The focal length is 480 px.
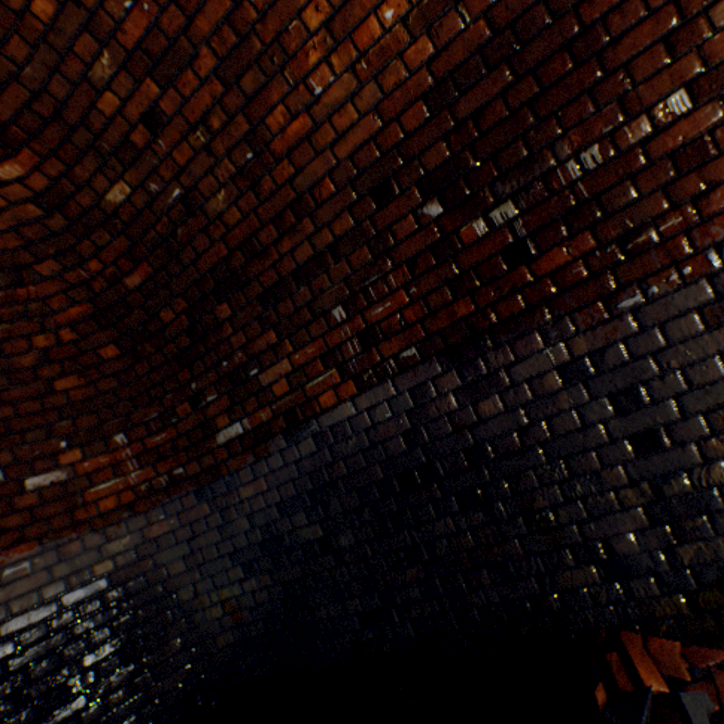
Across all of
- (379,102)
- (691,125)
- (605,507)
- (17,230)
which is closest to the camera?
(691,125)

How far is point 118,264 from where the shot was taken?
3.06 metres

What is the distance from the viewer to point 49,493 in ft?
10.3

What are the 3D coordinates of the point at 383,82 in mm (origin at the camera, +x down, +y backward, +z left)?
(-1207, -2092, -104)

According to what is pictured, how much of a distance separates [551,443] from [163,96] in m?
2.44

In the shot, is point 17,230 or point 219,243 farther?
point 17,230

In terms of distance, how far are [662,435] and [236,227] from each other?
2296 mm

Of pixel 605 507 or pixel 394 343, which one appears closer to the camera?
pixel 605 507

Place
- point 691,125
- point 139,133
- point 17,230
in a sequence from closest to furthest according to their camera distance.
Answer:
point 691,125 → point 139,133 → point 17,230

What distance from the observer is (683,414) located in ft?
5.67

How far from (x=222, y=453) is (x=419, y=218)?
1938 mm

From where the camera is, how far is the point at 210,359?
3.05 metres

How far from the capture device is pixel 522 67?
6.08ft

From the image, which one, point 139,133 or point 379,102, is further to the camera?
point 139,133

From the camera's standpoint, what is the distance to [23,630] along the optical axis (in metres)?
2.82

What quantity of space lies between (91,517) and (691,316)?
11.7ft

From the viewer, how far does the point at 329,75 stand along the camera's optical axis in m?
2.16

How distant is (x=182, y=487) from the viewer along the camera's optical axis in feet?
10.9

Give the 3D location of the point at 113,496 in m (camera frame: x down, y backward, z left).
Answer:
(0.90, -3.31, 1.63)

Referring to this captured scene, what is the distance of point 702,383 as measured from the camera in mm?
1684

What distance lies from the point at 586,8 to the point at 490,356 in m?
1.36

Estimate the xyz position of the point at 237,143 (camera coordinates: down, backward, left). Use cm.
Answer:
(-108, -245, 60)

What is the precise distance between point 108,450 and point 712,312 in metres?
3.53
